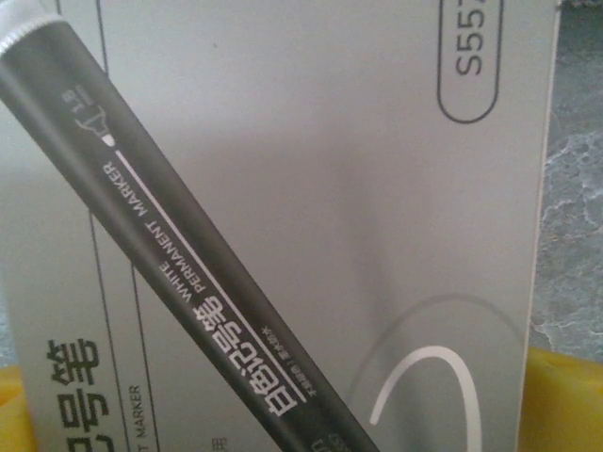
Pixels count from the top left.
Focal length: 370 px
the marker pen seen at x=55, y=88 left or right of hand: left
